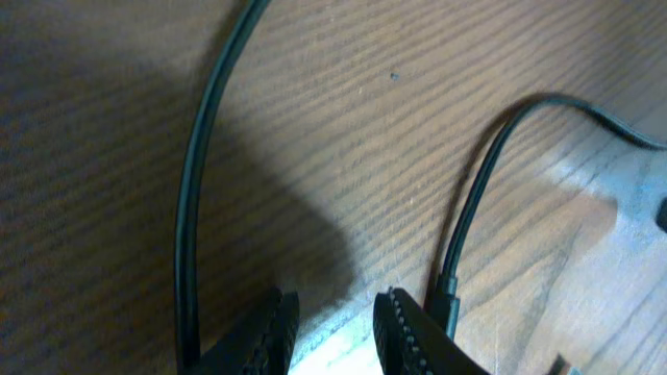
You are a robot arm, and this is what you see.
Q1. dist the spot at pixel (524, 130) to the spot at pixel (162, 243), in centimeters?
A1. 15 centimeters

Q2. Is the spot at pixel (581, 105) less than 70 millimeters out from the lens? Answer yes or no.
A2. No

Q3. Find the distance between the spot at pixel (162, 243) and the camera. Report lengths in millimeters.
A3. 87 millimeters

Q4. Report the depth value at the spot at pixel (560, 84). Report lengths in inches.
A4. 6 inches

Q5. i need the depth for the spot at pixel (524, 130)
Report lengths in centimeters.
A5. 15 centimeters

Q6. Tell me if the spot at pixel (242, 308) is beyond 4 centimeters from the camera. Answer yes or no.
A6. Yes

